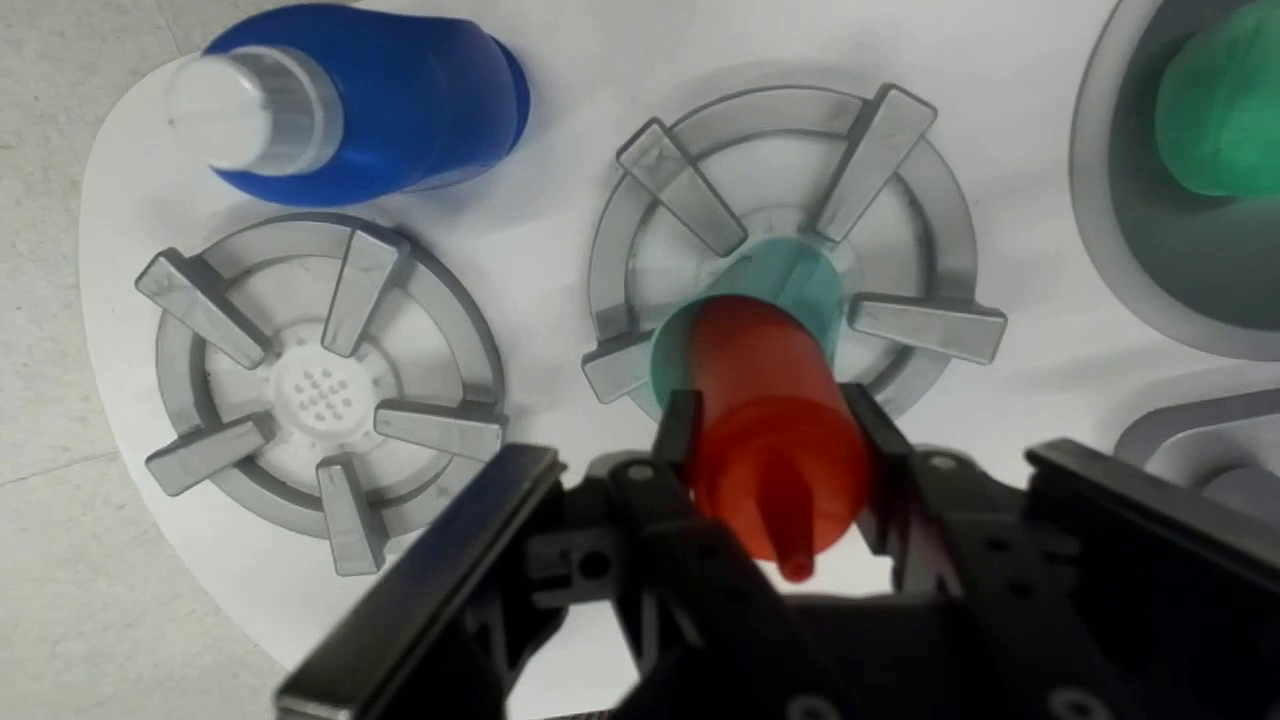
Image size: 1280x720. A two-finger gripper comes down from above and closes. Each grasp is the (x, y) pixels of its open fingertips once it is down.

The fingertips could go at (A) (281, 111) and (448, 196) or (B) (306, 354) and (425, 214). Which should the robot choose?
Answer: B

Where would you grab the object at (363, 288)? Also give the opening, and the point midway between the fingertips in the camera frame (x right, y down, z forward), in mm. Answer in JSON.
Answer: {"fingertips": [[312, 263], [417, 315]], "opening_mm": 39, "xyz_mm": [-95, -25, 257]}

